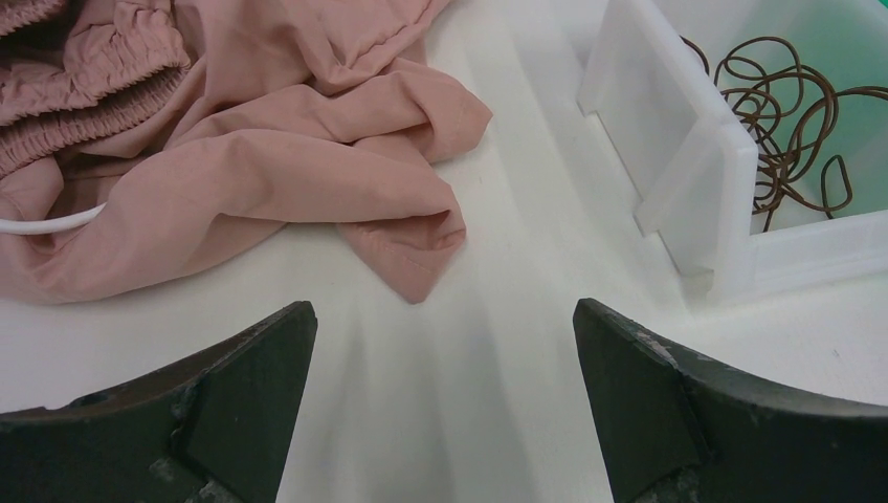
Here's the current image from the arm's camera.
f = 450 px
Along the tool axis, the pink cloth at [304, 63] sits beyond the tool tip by 13.9 cm.
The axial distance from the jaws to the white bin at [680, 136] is 8.3 cm.
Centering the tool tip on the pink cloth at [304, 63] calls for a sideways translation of 7.2 cm to the left.
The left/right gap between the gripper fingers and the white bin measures 10.3 cm to the right.
